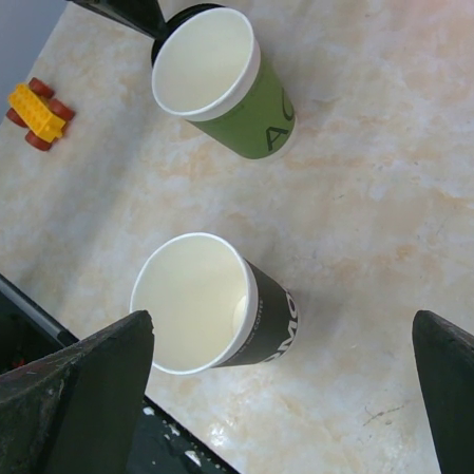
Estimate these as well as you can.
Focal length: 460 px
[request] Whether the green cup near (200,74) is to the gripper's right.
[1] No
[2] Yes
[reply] 1
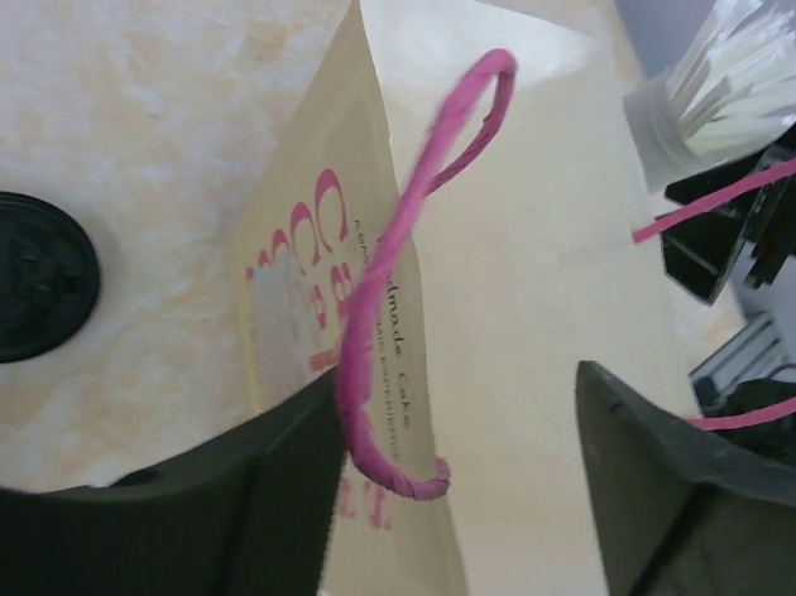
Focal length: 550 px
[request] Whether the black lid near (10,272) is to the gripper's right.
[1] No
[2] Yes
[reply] 1
